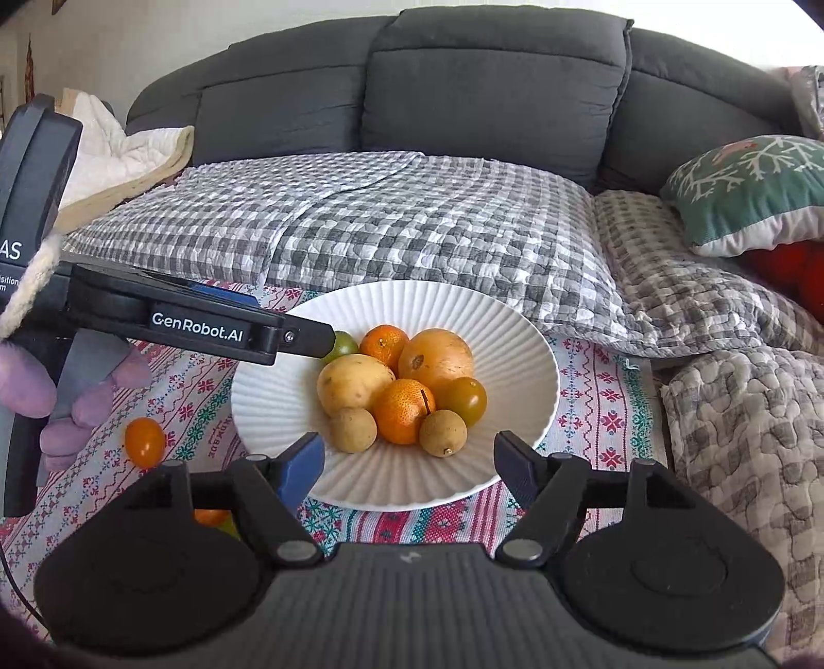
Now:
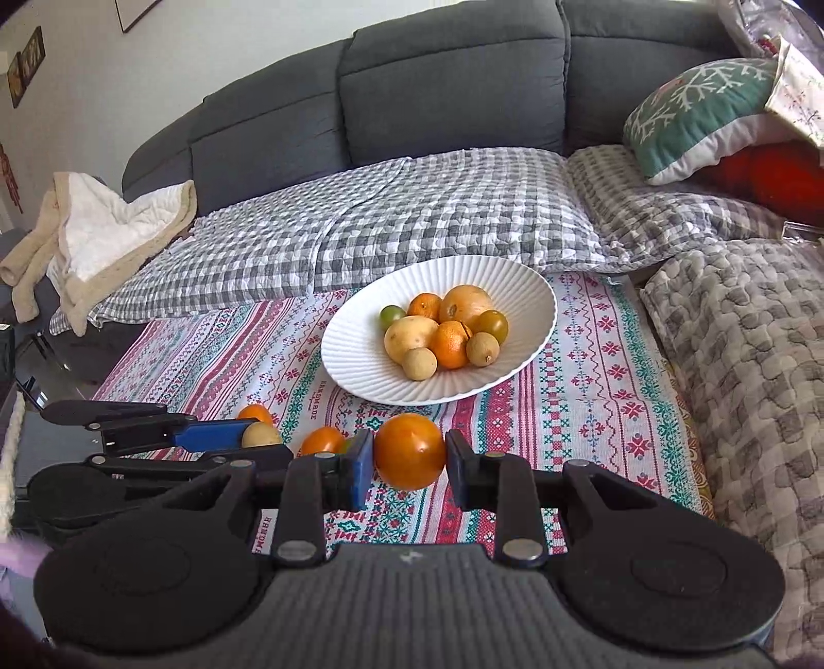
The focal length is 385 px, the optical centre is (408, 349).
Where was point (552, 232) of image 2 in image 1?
[570, 282]
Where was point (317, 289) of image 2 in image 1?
[270, 281]
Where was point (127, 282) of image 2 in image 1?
[95, 220]
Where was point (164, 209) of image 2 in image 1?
[157, 150]
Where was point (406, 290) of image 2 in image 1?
[368, 313]
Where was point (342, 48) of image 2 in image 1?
[385, 23]
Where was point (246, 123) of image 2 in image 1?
[262, 79]
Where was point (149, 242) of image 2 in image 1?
[132, 182]
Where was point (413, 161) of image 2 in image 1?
[425, 158]
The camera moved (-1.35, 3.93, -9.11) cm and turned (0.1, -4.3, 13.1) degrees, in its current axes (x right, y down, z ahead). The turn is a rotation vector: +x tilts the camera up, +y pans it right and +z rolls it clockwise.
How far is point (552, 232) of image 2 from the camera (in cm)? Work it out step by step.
Same point in image 1: (570, 282)
Lens distortion: too large to triangulate
Depth ≈ 39.0 cm
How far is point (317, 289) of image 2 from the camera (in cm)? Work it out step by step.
Same point in image 1: (270, 281)
Lens distortion: too large to triangulate
Depth ≈ 50.3 cm
